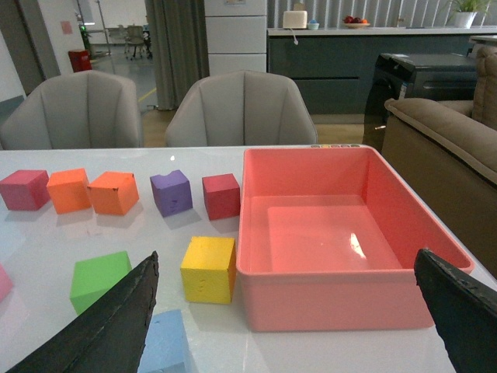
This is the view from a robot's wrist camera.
The fingertips would come level with the blue block located at [166, 353] after a forward move of 93mm.
Aiming the tool tip at the blue block located at [166, 353] without moving forward requires 84mm left and 202mm down.
